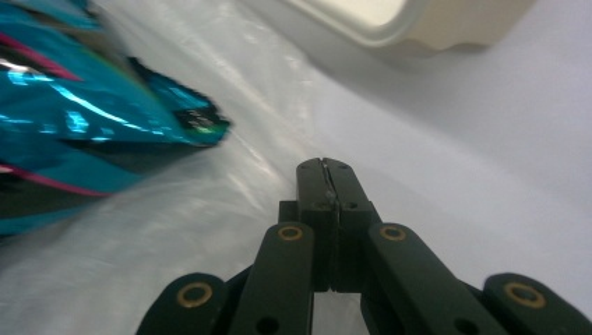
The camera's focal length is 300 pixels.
range offset the spot at pixel (144, 27) behind the spot at pixel (457, 147): 3.6 centimetres
the spot at pixel (415, 71) observed depth: 12.9 centimetres
extra camera distance the spot at pixel (373, 60) compared to the spot at pixel (99, 298): 3.8 centimetres
the spot at pixel (451, 201) distance to camera: 11.1 centimetres
camera range to the spot at pixel (243, 235): 9.7 centimetres
